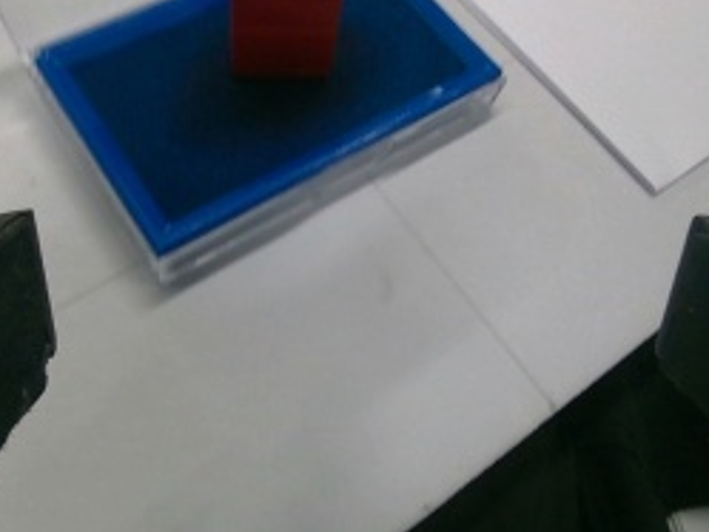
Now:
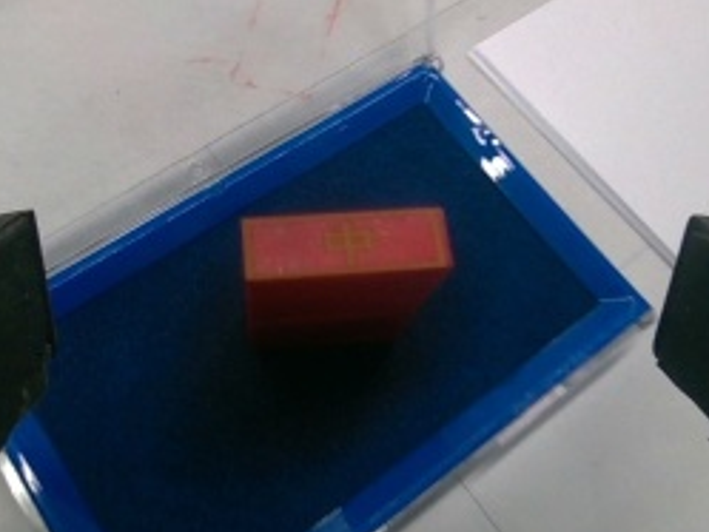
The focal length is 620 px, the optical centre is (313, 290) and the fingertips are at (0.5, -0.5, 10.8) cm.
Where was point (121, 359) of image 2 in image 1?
[146, 77]
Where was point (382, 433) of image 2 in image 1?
[316, 127]
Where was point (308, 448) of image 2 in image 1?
[266, 131]
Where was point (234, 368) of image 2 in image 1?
[220, 86]
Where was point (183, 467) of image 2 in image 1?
[184, 136]
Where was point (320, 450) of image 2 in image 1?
[274, 133]
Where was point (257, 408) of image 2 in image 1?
[234, 108]
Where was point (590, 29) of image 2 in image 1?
out of view
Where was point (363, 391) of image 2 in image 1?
[304, 103]
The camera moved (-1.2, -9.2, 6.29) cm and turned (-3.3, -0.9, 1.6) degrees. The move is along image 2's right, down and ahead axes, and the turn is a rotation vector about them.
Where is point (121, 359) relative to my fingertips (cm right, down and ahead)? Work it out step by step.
Same point in image 1: (146, 77)
Lens distortion: small
Corrected for the turn = (146, 77) rotated by (3.3, 0.9, -1.6) degrees = (146, 42)
Parallax in y = 42 - 359 = -317 px
Pixels from centre = 42 - 290 = -248 px
Depth = (focal length * move down - pixels from centre * move ahead) / parallax = (620 * (-9.2) - (-248) * 6.29) / (-317) = (-5704 - (-1559.92)) / (-317) = -4144.08 / (-317) = 13.1 cm
Right of the camera = (x - centre x) * depth / focal length = (121 - 313) * 13.1 / 620 = -4.1 cm
Down from the camera = (y - centre y) * depth / focal length = (359 - 290) * 13.1 / 620 = 1.5 cm
From the fingertips = (right, down, depth) - fingertips = (-4.1, 1.5, 13.1) - (0.5, -0.5, 10.8) = (-4.6, 2.0, 2.3) cm
Between the fingers? no
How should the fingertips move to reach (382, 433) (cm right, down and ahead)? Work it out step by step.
Same point in image 1: (316, 127)
Lens distortion: small
Corrected for the turn = (316, 127) rotated by (3.3, 0.9, -1.6) degrees = (321, 88)
Parallax in y = 88 - 433 = -345 px
Pixels from centre = 88 - 290 = -202 px
Depth = (focal length * move down - pixels from centre * move ahead) / parallax = (620 * (-9.2) - (-202) * 6.29) / (-345) = (-5704 - (-1270.58)) / (-345) = -4433.42 / (-345) = 12.9 cm
Right of the camera = (x - centre x) * depth / focal length = (382 - 313) * 12.9 / 620 = 1.4 cm
Down from the camera = (y - centre y) * depth / focal length = (433 - 290) * 12.9 / 620 = 3.0 cm
From the fingertips = (right, down, depth) - fingertips = (1.4, 3.0, 12.9) - (0.5, -0.5, 10.8) = (0.9, 3.5, 2.1) cm
Between the fingers? no
